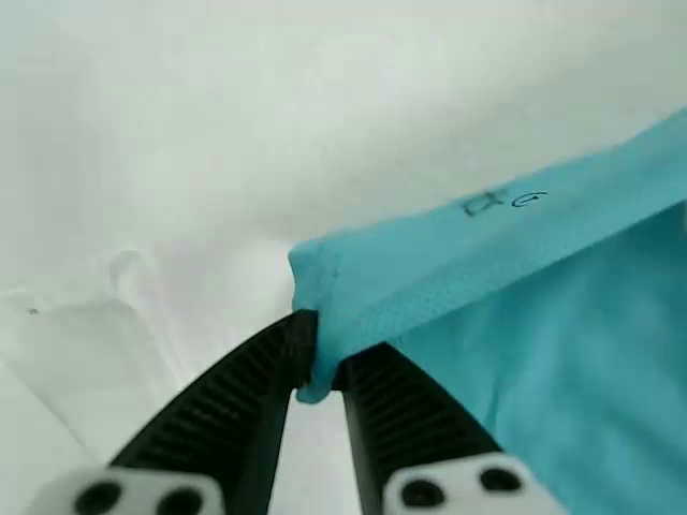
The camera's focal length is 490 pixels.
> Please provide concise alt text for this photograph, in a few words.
Black gripper jaws pinching turquoise fabric
> Distance of the spot seen at (75, 323) from the lens?
21.6 cm
> Which sits further from the lens, the spot at pixel (381, 365) or the spot at pixel (225, 274)?
The spot at pixel (225, 274)
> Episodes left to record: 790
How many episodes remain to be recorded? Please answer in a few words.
790 episodes
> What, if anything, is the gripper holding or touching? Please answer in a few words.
The corner of a blue-green cloth
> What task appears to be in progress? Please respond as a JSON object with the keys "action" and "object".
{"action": "grasping or moving", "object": "turquoise fabric"}
> If I'm looking through this camera, how far away is the spot at pixel (64, 368)?
22.0 cm
